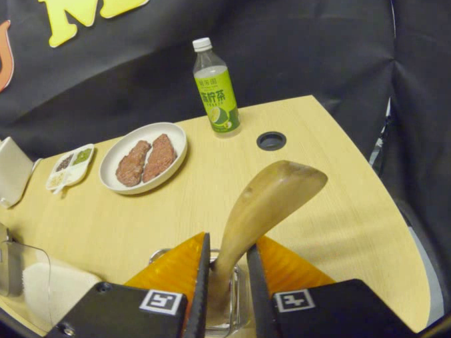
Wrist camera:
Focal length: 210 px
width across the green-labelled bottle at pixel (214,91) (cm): 6.0
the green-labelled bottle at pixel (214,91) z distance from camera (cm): 35.8
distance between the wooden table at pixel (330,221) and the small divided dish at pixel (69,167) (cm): 60.0
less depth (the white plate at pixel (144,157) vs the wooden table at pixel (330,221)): wooden table
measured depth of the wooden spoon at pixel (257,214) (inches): 3.8
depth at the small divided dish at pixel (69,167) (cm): 46.5
